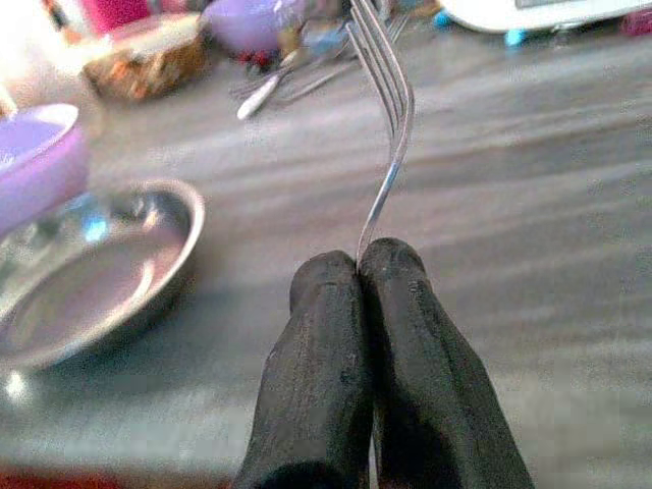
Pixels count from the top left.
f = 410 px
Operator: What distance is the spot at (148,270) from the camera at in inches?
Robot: 8.7 inches
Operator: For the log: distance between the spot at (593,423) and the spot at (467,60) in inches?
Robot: 14.3 inches
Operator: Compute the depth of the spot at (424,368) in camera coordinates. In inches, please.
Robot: 2.4 inches
